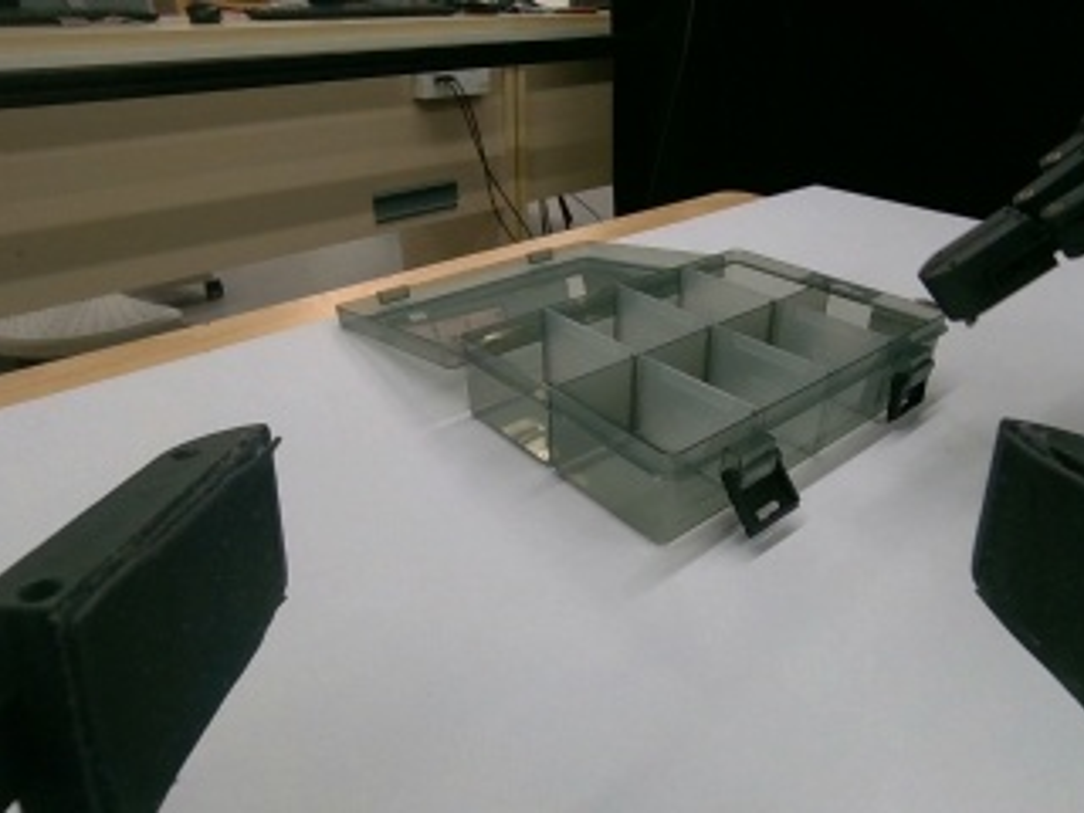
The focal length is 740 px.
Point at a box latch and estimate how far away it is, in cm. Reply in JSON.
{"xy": [760, 489], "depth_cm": 26.5}
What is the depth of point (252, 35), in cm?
111.8
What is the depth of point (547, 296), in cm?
47.5
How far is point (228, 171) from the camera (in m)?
1.316
